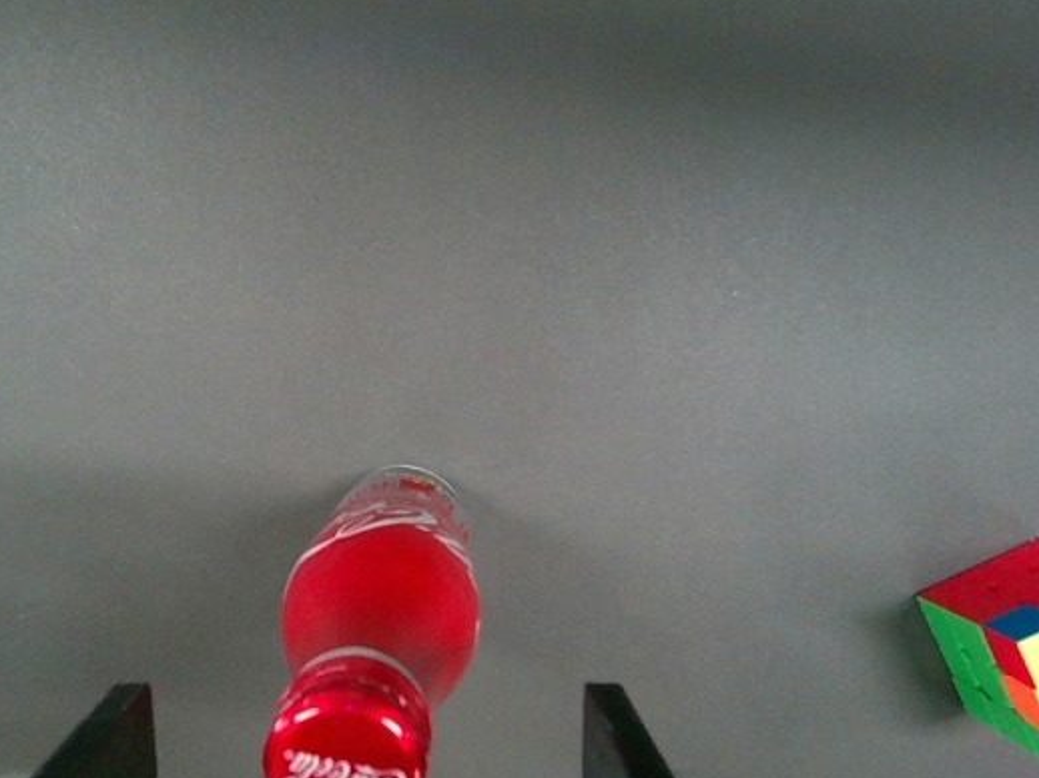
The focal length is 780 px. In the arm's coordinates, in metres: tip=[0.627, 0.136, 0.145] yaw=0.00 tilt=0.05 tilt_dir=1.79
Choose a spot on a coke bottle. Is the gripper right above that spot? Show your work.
Coke bottle: pixel (370, 644)
Spot straight below the gripper: (359, 701)
Offset right in the picture ≈ 0.002 m
Offset up in the picture ≈ 0.011 m
Picture right, in the arm's axes = (cos(yaw), sin(yaw)) = (cos(0.00), sin(0.00)) = (1.000, 0.000)
Picture up, in the arm's axes = (-sin(yaw), cos(yaw)) = (0.000, 1.000)
Move = offset right × picture right + offset up × picture up = 0.002 × (1.000, 0.000) + 0.011 × (0.000, 1.000) = (0.002, 0.011) m
Goal = tip + move = (0.627, 0.136) + (0.002, 0.011) = (0.629, 0.147) m
Distance to move = √(0.002² + 0.011²) = 0.011 m
Lined up (within 0.02 m)? 0.011 < 0.02, so yes
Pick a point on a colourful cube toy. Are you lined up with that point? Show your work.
Colourful cube toy: pixel (993, 636)
Spot straight below the gripper: (359, 701)
Offset right in the picture ≈ 0.214 m
Offset up in the picture ≈ -0.030 m (as if seen from straight overhead; perspective puts the point's pixel above the landing spot)
Picture right, in the arm's axes = (cos(yaw), sin(yaw)) = (cos(0.00), sin(0.00)) = (1.000, 0.000)
Picture up, in the arm's axes = (-sin(yaw), cos(yaw)) = (0.000, 1.000)
Move = offset right × picture right + offset up × picture up = 0.214 × (1.000, 0.000) + (-0.030) × (0.000, 1.000) = (0.214, -0.030) m
Goal = tip + move = (0.627, 0.136) + (0.214, -0.030) = (0.841, 0.106) m
Distance to move = √(0.214² + (-0.030)²) = 0.216 m
Lined up (within 0.02 m)? 0.216 ≥ 0.02, so no
